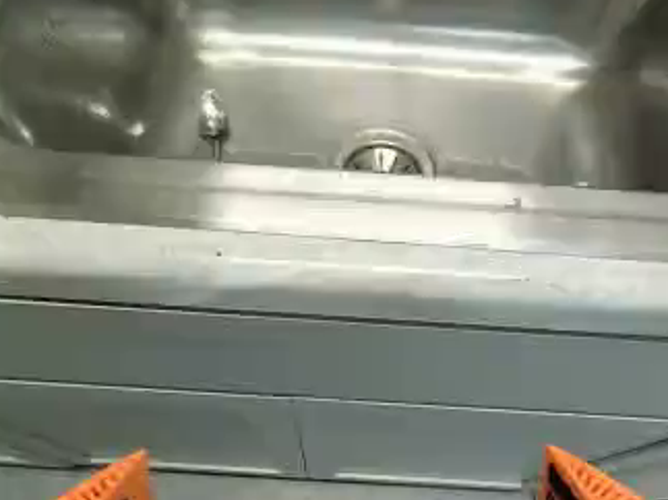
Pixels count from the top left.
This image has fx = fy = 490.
the spot at pixel x=431, y=230 to the drain at x=385, y=158 dist: 34 cm.
closest to lens, the drain at x=385, y=158 or the spot at pixel x=220, y=498: The drain at x=385, y=158.
est. distance the spot at pixel x=220, y=498 to the spot at pixel x=156, y=308: 85 cm.
less depth (the spot at pixel x=623, y=27 vs the spot at pixel x=431, y=230): The spot at pixel x=431, y=230.
sensor-to-spot at pixel x=331, y=313 distance: 25 cm.
the spot at pixel x=19, y=180 depth (from camera): 27 cm.
the spot at pixel x=623, y=27 to the spot at pixel x=19, y=180 straight line: 60 cm.
Euclidean the spot at pixel x=331, y=313–the spot at pixel x=222, y=44: 48 cm.
